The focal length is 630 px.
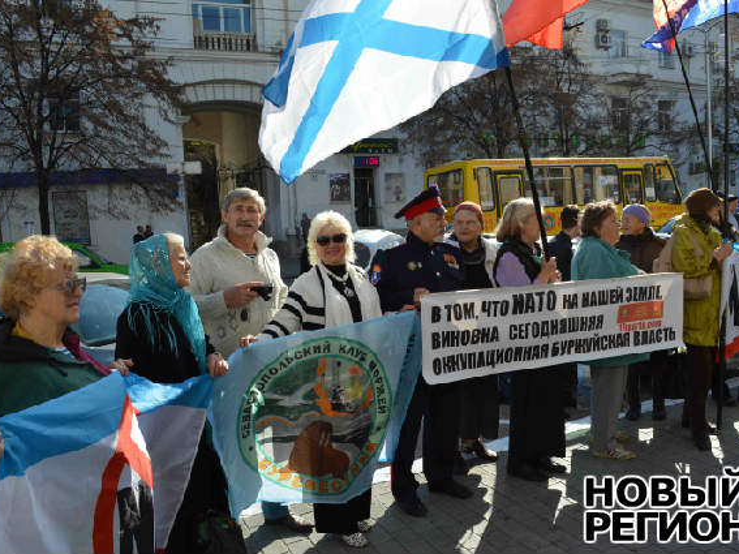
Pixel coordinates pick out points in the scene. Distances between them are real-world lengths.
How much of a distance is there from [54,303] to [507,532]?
9.37ft

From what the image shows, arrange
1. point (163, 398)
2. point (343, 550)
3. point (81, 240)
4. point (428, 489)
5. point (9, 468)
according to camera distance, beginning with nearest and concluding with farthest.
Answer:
point (9, 468)
point (163, 398)
point (343, 550)
point (428, 489)
point (81, 240)

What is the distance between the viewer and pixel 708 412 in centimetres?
572

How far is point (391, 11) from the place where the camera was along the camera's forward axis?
3.98 metres

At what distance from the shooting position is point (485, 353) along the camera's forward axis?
4.03 metres

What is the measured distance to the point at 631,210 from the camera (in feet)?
20.2

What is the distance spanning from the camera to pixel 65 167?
20459 millimetres

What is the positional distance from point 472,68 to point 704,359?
9.68ft

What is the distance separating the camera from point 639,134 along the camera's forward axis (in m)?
30.1

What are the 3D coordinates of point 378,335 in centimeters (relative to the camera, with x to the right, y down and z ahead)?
(6, 36, 382)

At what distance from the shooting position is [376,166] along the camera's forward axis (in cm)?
2806

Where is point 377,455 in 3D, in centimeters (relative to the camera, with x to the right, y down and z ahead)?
(5, 108, 381)

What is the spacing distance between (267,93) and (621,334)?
2.99m

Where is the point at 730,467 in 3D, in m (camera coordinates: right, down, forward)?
(2.63, 1.38, 4.52)

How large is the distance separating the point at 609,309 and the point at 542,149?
2557 cm

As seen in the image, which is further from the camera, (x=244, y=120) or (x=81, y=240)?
(x=244, y=120)

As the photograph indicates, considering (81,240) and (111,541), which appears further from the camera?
(81,240)

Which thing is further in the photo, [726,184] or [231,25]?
[231,25]

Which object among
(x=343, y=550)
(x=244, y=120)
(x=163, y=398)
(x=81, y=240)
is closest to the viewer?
(x=163, y=398)

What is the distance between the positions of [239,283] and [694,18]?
682 centimetres

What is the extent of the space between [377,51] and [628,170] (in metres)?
17.6

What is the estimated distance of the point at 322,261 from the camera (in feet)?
12.5

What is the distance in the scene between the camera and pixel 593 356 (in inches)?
173
